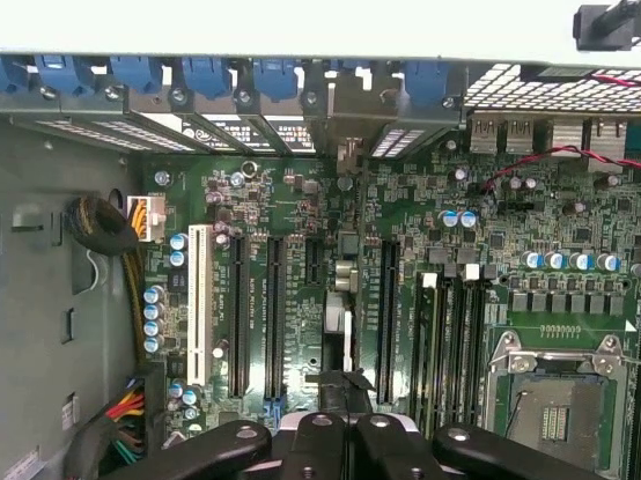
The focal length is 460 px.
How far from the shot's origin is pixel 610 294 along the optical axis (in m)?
0.245

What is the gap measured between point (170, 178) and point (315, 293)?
101 mm

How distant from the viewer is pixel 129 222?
215 millimetres

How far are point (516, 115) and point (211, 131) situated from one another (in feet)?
0.453

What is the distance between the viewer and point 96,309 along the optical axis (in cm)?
21.8

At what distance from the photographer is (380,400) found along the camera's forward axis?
249 millimetres

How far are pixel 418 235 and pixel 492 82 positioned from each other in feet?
0.323

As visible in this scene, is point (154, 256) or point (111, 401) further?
point (154, 256)

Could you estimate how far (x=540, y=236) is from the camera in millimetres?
244

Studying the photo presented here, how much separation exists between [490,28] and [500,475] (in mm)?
91

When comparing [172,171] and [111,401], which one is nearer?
[111,401]

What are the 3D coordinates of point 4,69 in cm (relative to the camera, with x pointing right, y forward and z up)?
(-8.9, 12.7, 4.8)

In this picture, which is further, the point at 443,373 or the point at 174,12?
the point at 443,373

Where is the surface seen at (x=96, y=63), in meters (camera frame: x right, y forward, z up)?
(-0.066, 0.134, 0.052)

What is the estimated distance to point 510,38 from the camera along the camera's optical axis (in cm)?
9.4

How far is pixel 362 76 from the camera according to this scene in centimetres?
13.4

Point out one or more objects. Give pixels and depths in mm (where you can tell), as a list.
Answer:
- motherboard (300, 204): 248 mm
- blue latches (219, 74): 125 mm
- gpu (343, 341)

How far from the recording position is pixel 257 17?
3.74 inches
